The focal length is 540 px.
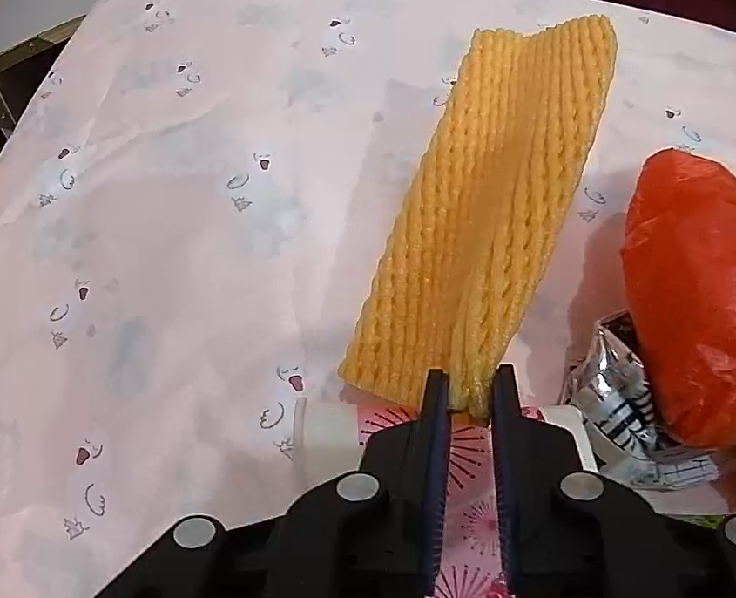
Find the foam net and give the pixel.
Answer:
[493,200]

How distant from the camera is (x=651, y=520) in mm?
66

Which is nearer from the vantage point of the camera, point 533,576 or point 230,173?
point 533,576

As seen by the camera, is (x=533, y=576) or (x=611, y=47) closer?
(x=533, y=576)

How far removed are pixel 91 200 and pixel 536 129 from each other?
0.21 metres

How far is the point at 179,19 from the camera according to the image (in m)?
0.30

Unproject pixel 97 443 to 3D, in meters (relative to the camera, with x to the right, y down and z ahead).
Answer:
(-0.106, 0.057, 0.185)

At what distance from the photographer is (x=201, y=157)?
0.25m

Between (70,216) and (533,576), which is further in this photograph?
(70,216)

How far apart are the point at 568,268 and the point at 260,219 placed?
134 millimetres

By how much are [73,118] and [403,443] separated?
0.897 ft

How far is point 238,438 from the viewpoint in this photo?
18.6cm

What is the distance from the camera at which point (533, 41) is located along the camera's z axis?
16.4 cm

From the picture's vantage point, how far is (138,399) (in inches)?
7.59

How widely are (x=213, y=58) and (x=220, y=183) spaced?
97mm

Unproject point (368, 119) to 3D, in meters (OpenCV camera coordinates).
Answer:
(-0.001, -0.088, 0.256)

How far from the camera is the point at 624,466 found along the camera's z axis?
160 millimetres

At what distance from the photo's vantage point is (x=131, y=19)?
0.31m
